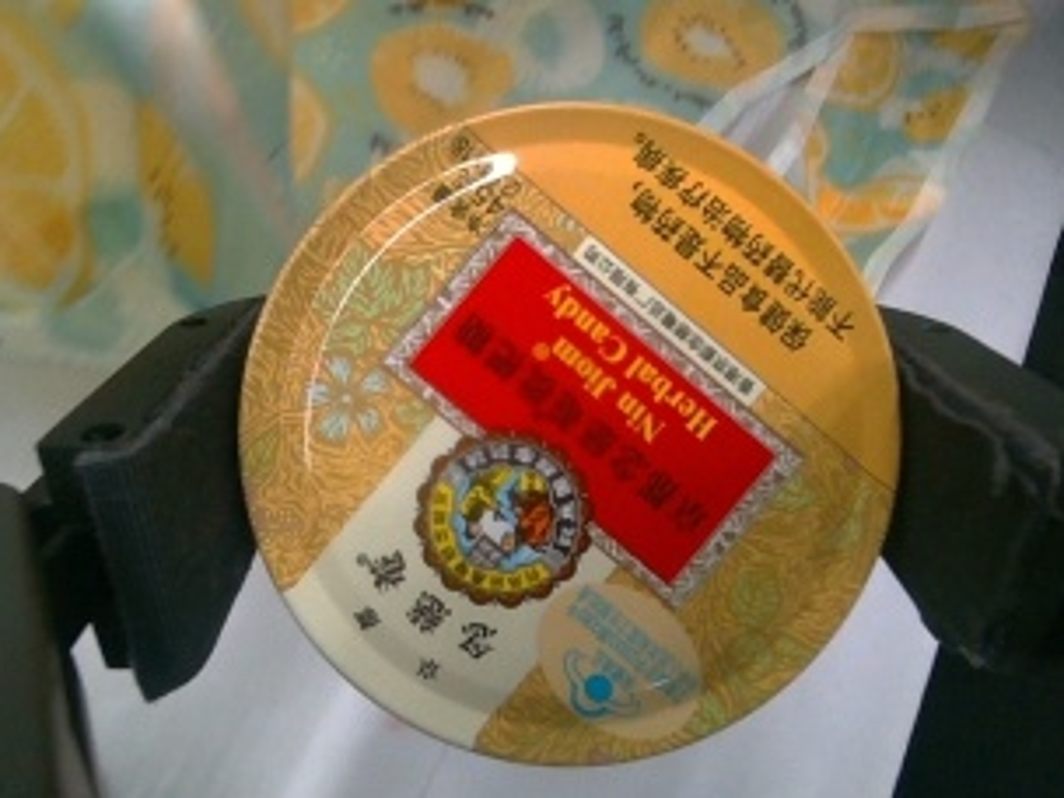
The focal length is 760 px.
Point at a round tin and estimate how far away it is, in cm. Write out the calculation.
Position in the image: (568, 428)
Opposite edges: (570, 106), (570, 761)
Span in pixels = 761 - 106 = 655 px
Real span: about 7.0 cm
Distance = focal length * real span / span in pixels = 760 * 7.0 / 655 = 8.1 cm
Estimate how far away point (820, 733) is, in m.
0.196
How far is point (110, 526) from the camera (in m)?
0.068
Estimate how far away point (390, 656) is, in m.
0.080
